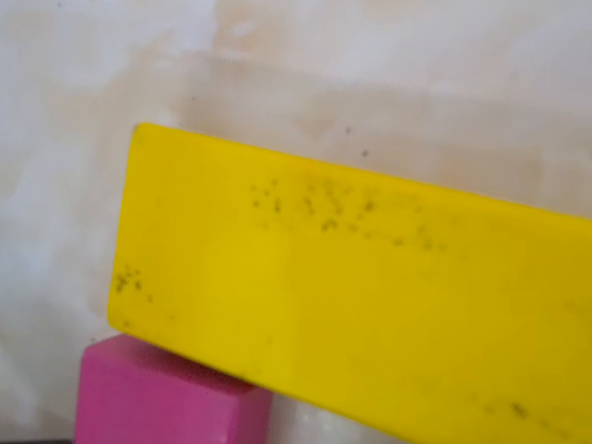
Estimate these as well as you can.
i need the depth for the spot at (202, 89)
Estimated at 9.9 centimeters.

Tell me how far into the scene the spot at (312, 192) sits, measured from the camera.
7.3 centimeters.

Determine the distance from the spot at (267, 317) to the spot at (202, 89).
roughly 4.2 centimeters

